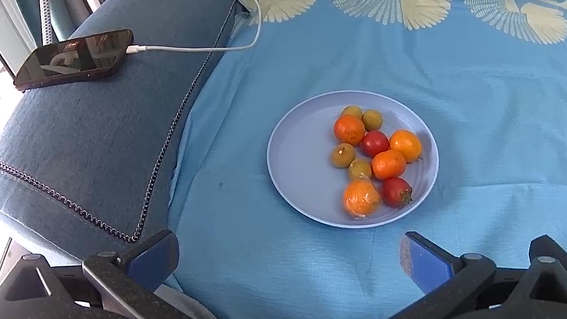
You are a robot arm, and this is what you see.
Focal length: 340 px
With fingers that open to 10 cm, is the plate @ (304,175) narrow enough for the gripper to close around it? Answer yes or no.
no
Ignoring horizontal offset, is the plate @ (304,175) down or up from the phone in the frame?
down
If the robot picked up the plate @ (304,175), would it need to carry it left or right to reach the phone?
left
